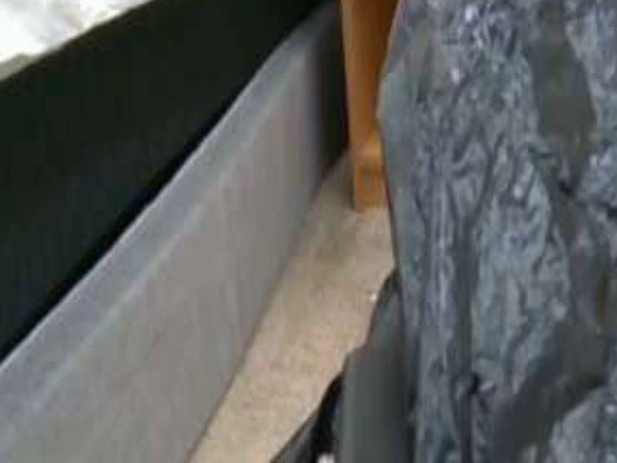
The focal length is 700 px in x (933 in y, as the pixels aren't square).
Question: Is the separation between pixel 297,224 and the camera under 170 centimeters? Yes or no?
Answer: Yes

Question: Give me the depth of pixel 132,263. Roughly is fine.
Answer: 64 centimeters

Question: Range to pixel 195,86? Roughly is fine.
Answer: 80 centimeters

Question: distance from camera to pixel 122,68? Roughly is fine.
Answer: 67 centimeters

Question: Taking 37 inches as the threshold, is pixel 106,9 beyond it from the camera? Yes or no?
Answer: No

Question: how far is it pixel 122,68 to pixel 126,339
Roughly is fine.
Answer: 19 centimeters

